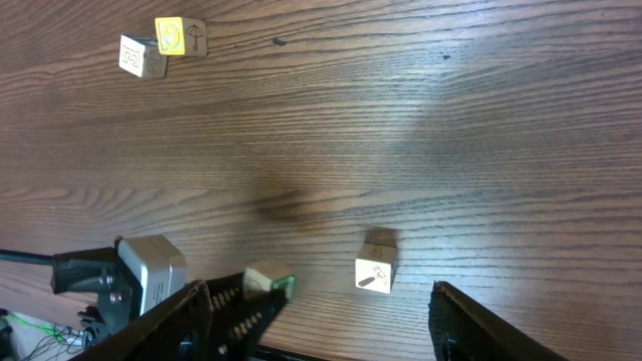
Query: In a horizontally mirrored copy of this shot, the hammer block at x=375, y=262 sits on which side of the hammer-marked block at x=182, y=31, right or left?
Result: Left
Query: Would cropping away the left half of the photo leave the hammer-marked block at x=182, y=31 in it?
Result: No
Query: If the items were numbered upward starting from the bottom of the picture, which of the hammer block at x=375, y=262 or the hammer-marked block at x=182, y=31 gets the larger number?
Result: The hammer-marked block
